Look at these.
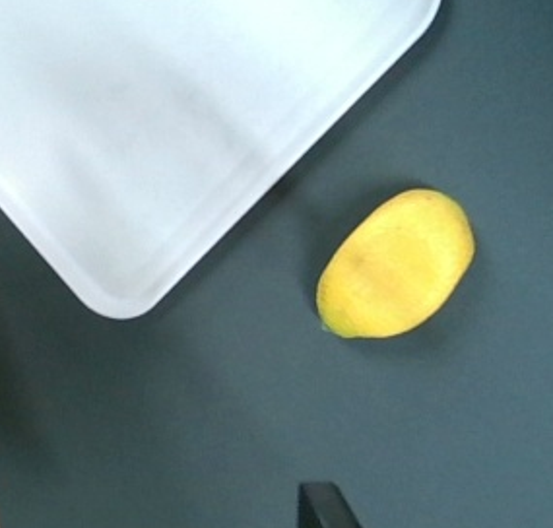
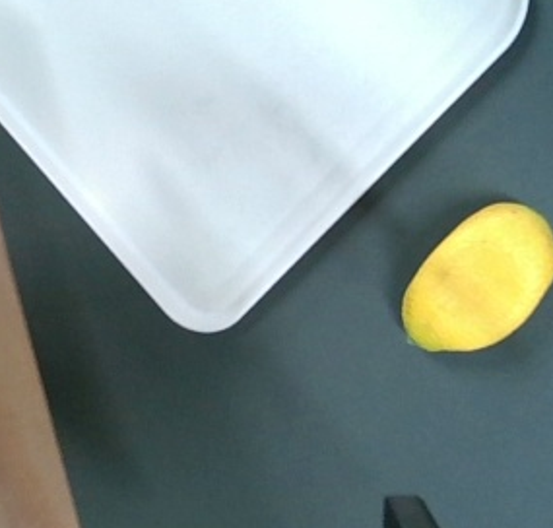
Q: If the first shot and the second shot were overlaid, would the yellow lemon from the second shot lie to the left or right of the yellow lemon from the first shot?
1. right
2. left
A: 1
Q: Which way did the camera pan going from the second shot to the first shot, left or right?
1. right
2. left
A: 1
